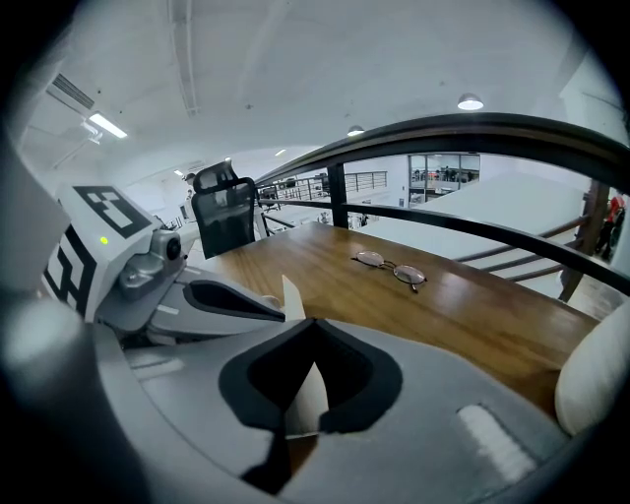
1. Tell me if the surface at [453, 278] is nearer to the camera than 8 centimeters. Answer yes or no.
No
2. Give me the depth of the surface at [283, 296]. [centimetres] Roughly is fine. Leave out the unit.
23
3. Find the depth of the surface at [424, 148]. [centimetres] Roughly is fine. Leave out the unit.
25
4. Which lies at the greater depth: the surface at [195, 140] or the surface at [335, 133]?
surface at [335, 133]
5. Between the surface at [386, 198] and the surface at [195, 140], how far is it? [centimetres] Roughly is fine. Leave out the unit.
660
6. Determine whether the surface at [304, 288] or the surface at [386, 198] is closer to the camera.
surface at [304, 288]
